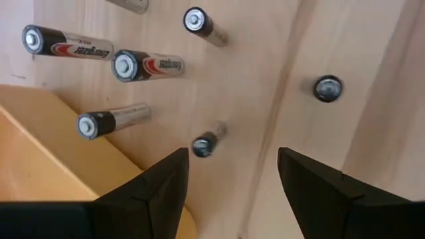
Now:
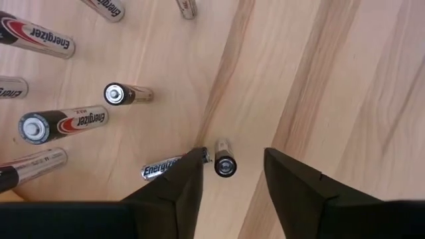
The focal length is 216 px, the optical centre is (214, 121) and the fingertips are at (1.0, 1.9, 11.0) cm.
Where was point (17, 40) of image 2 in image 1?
out of view
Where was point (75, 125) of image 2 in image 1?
[157, 66]
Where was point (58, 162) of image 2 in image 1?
[143, 115]
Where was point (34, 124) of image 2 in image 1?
[124, 61]
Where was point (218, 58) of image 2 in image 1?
out of view
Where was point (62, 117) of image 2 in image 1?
[146, 55]
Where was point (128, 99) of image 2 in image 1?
[207, 28]
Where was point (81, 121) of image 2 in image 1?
[162, 64]
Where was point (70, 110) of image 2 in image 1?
[151, 53]
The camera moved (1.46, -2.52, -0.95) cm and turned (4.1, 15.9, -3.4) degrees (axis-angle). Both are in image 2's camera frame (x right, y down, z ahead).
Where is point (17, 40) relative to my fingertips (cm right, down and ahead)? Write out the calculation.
Match in image 1: out of view, so can't triangulate
Estimated depth ≈ 10.3 cm
Right of the camera = (x − centre x) × depth ÷ focal length = (17 − 214) × 10.3 ÷ 216 = -9.4 cm
Down from the camera = (y − centre y) × depth ÷ focal length = (40 − 121) × 10.3 ÷ 216 = -3.9 cm
Offset = (right, down, depth) − fingertips = (-9.4, -3.9, 10.3) − (1.0, 1.9, 11.0) = (-10.4, -5.8, -0.7) cm
Between the fingers? no
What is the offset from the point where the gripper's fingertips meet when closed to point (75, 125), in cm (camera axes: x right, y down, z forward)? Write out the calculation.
Match in image 1: (157, 66)
Lens distortion: small
With the camera's turn undone = (157, 66) rotated by (-4.1, -15.9, 3.4) degrees = (91, 71)
Disparity in y = 71 − 125 = -54 px
Pixels from centre = 71 − 121 = -50 px
Depth = (focal length × move down − pixels from centre × move ahead) ÷ disparity = (216 × (-2.52) − (-50) × (-0.95)) ÷ (-54) = (-544.32 − 47.5) ÷ (-54) = -591.82 ÷ (-54) = 11.0 cm
Right of the camera = (x − centre x) × depth ÷ focal length = (75 − 214) × 11.0 ÷ 216 = -7.1 cm
Down from the camera = (y − centre y) × depth ÷ focal length = (125 − 121) × 11.0 ÷ 216 = 0.2 cm
Offset = (right, down, depth) − fingertips = (-7.1, 0.2, 11.0) − (1.0, 1.9, 11.0) = (-8.1, -1.7, 0.0) cm
Between the fingers? no
